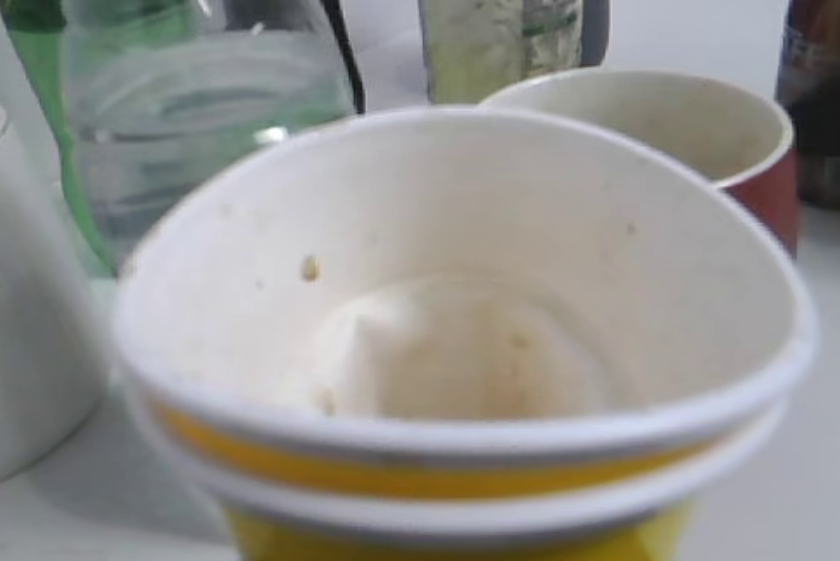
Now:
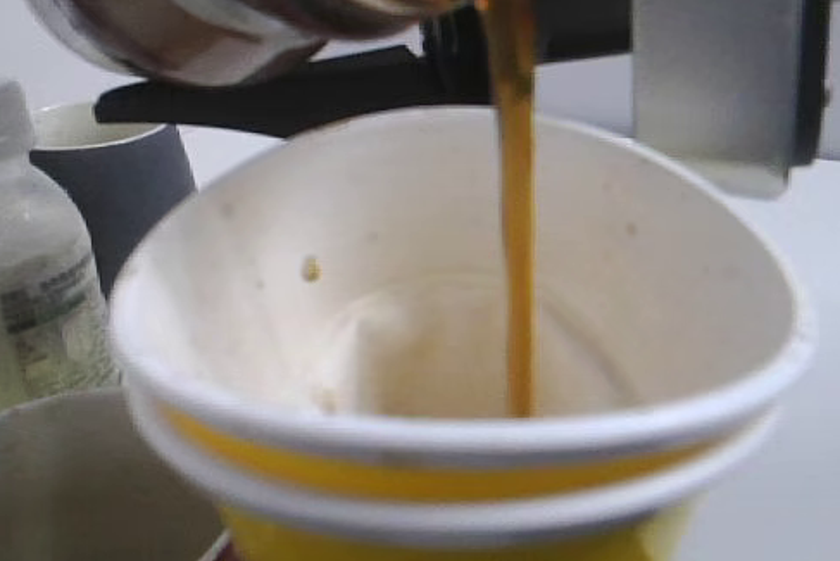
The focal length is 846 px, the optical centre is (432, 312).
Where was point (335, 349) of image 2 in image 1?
moved
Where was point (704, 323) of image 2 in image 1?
moved
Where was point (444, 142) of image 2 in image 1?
moved
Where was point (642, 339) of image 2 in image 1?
moved
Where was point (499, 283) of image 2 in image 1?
moved
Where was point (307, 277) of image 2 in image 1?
moved
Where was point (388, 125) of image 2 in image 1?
moved
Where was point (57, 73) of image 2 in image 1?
out of view
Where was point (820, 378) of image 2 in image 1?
out of view
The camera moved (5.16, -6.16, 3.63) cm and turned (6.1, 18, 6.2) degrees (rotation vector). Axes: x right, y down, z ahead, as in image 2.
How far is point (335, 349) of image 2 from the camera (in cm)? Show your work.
Match in image 1: it moved, so can't triangulate
Depth ≈ 11.7 cm
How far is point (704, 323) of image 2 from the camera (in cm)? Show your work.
Match in image 1: it moved, so can't triangulate
Depth ≈ 10.0 cm
